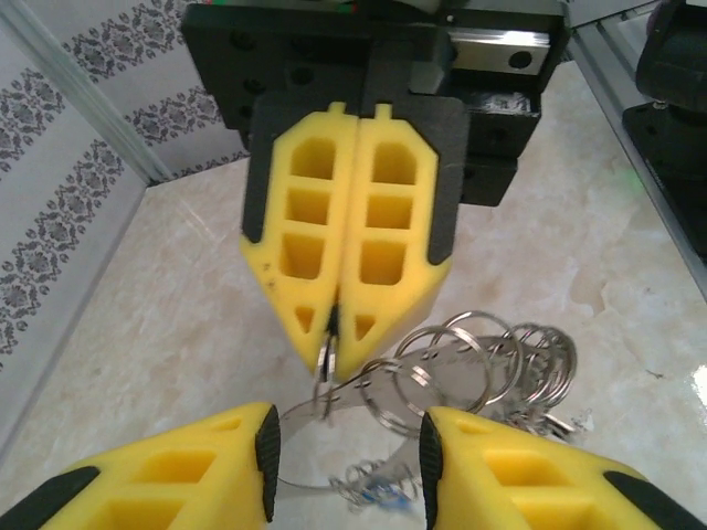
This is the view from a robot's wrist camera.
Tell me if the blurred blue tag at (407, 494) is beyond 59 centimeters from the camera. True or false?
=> False
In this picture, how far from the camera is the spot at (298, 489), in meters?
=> About 0.347 meters from the camera.
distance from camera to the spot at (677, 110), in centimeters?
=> Roughly 35.4 centimeters from the viewpoint.
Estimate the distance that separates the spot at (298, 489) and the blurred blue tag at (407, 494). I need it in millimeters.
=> Close to 89 millimeters.
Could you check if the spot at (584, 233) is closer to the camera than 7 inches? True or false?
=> False
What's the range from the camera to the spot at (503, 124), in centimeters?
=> 13.0 centimeters.
